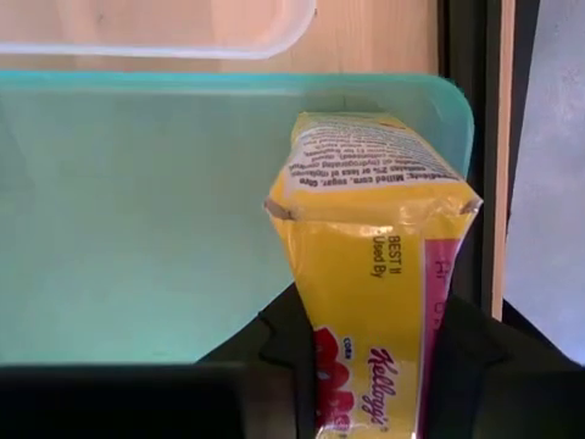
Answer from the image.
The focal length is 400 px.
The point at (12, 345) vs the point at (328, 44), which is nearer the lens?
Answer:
the point at (328, 44)
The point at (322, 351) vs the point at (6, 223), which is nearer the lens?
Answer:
the point at (322, 351)
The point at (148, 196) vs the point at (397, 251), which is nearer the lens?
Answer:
the point at (397, 251)
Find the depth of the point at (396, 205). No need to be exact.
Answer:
0.07 metres
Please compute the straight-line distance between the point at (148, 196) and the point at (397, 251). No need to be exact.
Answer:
0.15 metres
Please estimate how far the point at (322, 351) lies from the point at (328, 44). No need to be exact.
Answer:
0.14 metres
